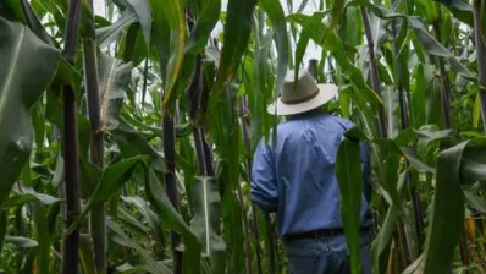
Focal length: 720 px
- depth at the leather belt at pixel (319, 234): 2.85 m.
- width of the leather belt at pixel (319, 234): 0.03 m.
